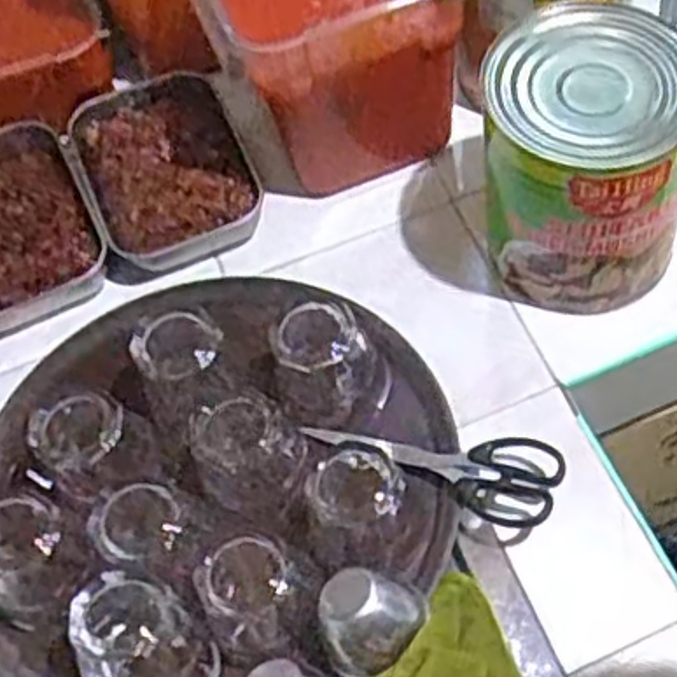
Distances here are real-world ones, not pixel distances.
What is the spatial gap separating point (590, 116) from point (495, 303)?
181mm

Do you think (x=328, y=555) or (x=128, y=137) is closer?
(x=328, y=555)

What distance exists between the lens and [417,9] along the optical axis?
0.732m

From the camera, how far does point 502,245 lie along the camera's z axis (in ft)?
2.437

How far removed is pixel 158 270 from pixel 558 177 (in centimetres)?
34.9

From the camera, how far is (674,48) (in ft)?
2.176

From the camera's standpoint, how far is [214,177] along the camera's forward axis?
0.840m

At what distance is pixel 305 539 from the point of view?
70.6 centimetres

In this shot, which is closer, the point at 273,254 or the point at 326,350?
the point at 326,350

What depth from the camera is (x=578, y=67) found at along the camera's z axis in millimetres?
676

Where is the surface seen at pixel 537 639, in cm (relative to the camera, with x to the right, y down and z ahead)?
(13.4, 20.4, 63.6)

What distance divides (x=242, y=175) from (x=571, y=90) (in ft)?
0.987

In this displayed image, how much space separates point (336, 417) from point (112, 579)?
0.187 metres

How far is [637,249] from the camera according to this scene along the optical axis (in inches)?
27.38

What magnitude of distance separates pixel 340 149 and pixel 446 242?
0.399 ft

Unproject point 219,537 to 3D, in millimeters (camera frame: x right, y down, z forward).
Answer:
(-76, 132, 660)

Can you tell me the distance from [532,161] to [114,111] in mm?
406

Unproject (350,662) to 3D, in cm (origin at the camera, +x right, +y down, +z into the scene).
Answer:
(0.8, 20.8, 62.1)

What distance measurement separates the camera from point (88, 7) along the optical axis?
34.73 inches

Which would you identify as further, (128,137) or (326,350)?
(128,137)

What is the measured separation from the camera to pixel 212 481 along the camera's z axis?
2.280 feet
